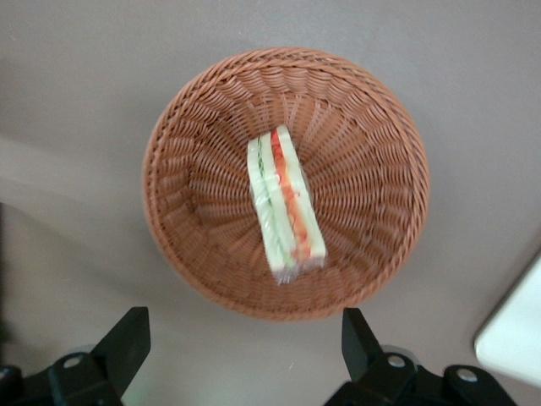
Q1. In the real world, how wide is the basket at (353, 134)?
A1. 11.3in.

